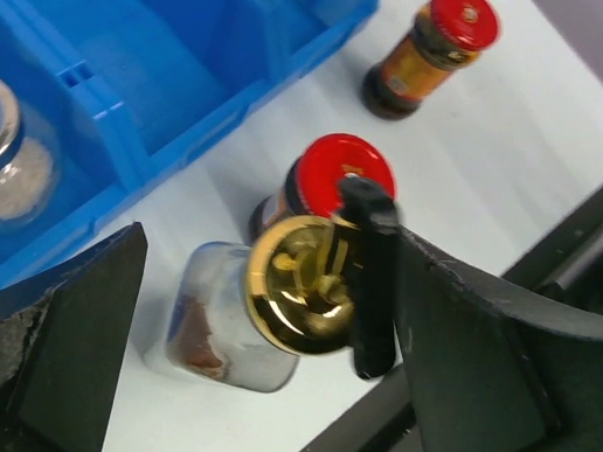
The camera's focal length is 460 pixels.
How far does the TCP still need to travel forward to reach the level of the red-lidded jar at (339, 154)?
Options: 2.2 inches | 1.1 inches | 4.4 inches
4.4 inches
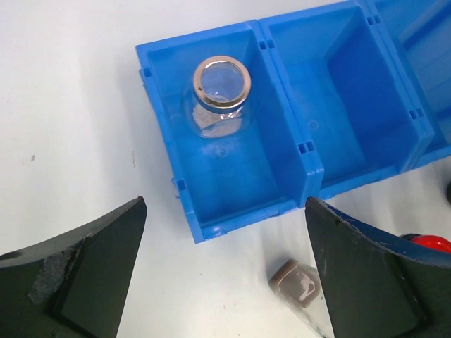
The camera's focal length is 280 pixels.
How far does the TCP still need to travel forward to reach the level of the blue plastic tray at (349, 105)?
Options: 10.8 inches | 6.9 inches | 2.8 inches | 4.4 inches
10.8 inches
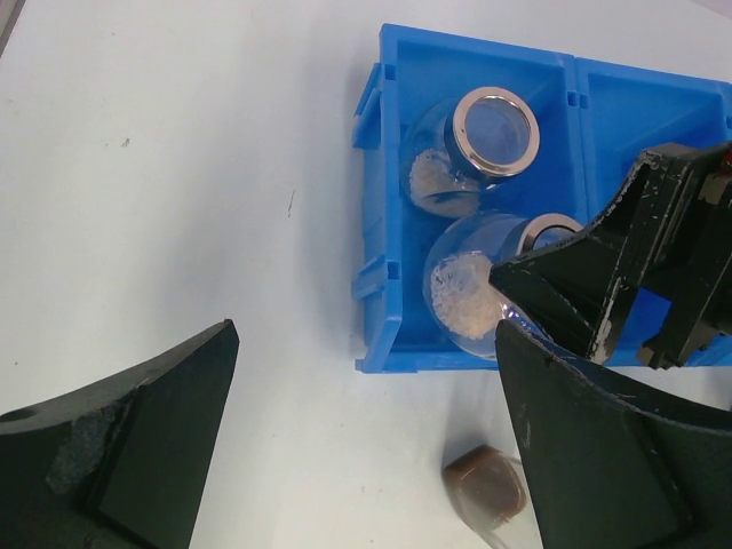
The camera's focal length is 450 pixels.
How far does the TCP still need to travel forward to reach the level of the jar at (476, 140)?
Options: 12.3 inches | 7.6 inches | 4.7 inches | 19.9 inches
7.6 inches
